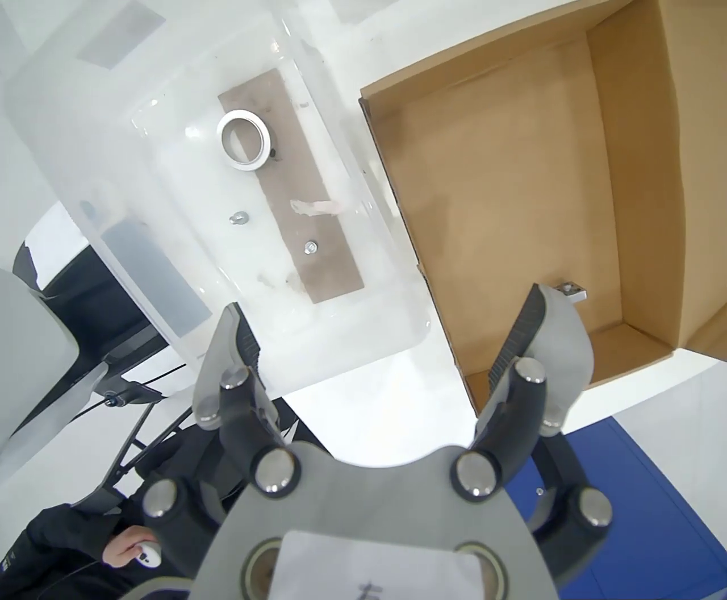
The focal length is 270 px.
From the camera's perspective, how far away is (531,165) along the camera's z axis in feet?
0.82

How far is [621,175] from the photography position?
9.67 inches

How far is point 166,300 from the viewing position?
8.52 inches

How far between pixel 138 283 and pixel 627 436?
4.122 feet

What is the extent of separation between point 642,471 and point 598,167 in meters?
0.98

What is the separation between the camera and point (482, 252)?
281 millimetres

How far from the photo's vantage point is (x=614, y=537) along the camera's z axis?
25.31 inches

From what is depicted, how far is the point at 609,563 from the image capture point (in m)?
0.60

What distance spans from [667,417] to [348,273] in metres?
2.01

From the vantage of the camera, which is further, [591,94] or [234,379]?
[591,94]

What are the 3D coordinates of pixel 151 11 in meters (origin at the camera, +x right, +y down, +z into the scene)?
(-0.149, -0.184, 0.156)

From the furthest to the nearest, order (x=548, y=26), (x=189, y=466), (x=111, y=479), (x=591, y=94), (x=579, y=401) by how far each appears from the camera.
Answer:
(x=111, y=479)
(x=579, y=401)
(x=591, y=94)
(x=548, y=26)
(x=189, y=466)

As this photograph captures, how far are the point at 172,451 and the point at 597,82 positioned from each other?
1.24 m

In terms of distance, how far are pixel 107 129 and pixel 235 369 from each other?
278 millimetres

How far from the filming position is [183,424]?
92.1cm

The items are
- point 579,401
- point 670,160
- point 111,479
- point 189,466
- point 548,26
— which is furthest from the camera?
point 111,479

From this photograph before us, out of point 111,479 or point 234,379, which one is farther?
point 111,479

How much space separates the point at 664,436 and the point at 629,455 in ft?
3.51

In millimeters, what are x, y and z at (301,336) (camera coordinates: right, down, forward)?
(-84, 57, 319)

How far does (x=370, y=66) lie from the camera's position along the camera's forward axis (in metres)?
0.23

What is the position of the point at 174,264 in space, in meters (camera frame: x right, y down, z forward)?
(-0.190, -0.022, 0.249)

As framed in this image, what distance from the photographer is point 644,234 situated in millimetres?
249

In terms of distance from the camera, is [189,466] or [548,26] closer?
[189,466]
